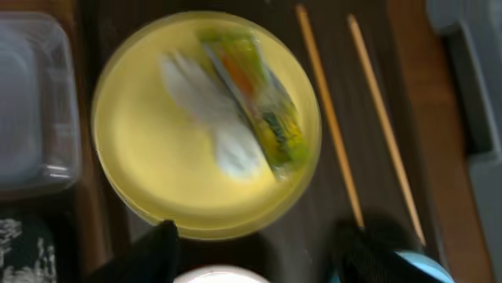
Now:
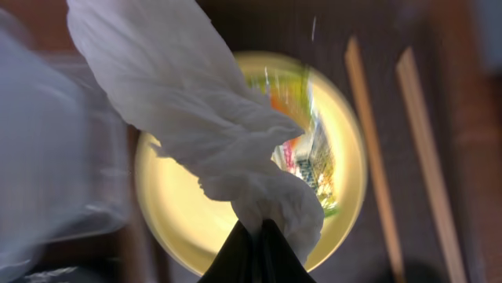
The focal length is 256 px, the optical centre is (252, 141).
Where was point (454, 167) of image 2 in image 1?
[406, 123]
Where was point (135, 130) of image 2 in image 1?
[89, 87]
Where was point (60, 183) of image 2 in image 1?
[8, 137]
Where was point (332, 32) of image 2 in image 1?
out of view
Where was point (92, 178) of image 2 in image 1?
[44, 133]
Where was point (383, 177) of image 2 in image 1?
[338, 132]
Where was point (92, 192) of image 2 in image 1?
[43, 146]
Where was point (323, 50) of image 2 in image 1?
[275, 14]
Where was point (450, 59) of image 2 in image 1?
[396, 25]
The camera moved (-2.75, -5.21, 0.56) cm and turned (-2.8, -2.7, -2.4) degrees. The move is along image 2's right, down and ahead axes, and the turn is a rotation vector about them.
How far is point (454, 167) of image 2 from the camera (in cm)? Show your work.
In image 1: (406, 123)
Lens distortion: small
Without the rotation = (406, 123) rotated by (2.8, 2.7, 2.4) degrees = (425, 117)
Shift in y = 117 - 167 = -50 px
Pixels from centre = 117 - 141 = -24 px
Depth = (focal length * move down - pixels from centre * move ahead) / shift = (256 * (-5.21) - (-24) * 0.56) / (-50) = (-1333.76 - (-13.44)) / (-50) = -1320.32 / (-50) = 26.4 cm
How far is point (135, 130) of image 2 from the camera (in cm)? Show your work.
In image 1: (89, 87)
Lens distortion: small
Without the rotation = (89, 87) rotated by (2.8, 2.7, 2.4) degrees = (106, 69)
Shift in y = 69 - 130 = -61 px
Pixels from centre = 69 - 141 = -72 px
Depth = (focal length * move down - pixels from centre * move ahead) / shift = (256 * (-5.21) - (-72) * 0.56) / (-61) = (-1333.76 - (-40.32)) / (-61) = -1293.44 / (-61) = 21.2 cm
